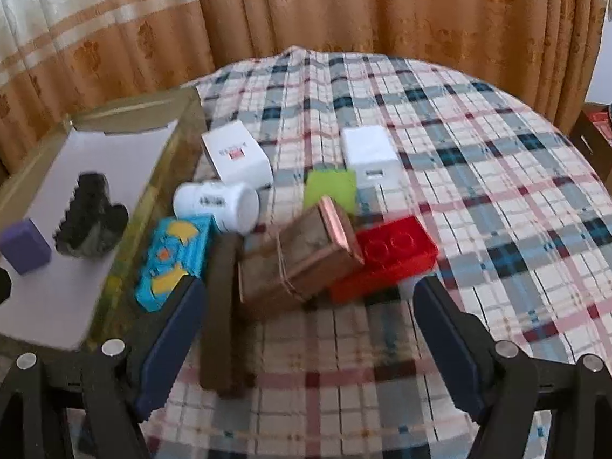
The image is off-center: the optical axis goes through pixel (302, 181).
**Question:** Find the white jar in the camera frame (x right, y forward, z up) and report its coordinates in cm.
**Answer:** [-4.7, 20.7, -0.9]

